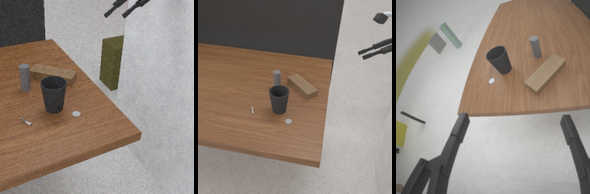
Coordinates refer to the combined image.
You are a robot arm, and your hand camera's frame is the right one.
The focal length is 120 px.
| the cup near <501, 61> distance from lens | 335 mm |
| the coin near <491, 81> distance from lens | 406 mm |
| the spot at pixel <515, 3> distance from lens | 743 mm |
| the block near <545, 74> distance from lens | 286 mm |
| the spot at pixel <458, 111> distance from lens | 422 mm |
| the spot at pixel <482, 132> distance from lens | 1058 mm |
